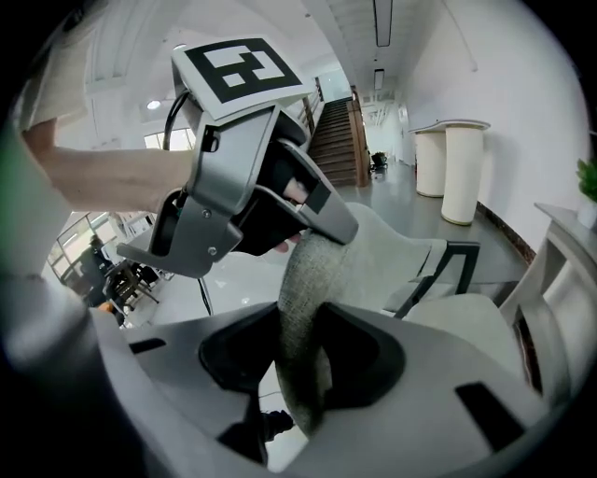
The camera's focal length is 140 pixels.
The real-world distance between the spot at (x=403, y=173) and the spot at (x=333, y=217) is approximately three hundred fifty-five centimetres.
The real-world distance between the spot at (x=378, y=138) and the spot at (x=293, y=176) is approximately six hundred thirty-nine centimetres.
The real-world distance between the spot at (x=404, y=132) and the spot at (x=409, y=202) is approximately three hundred forty-five centimetres.
